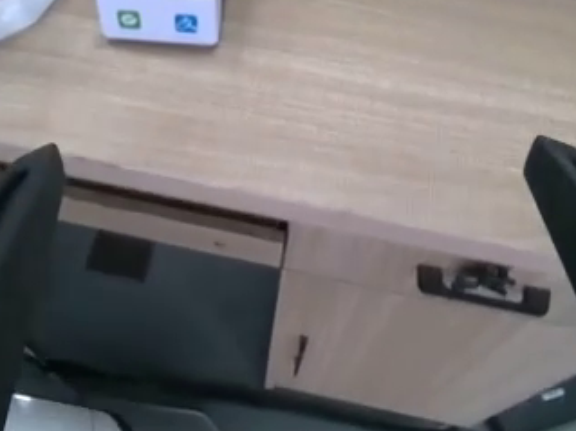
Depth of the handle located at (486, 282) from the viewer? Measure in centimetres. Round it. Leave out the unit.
46
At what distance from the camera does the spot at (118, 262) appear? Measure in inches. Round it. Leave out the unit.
45
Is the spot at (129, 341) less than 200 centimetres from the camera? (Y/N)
Y
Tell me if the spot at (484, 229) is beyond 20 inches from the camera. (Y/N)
N
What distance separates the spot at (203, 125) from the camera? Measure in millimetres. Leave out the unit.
428
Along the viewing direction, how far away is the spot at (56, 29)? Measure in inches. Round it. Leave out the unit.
18
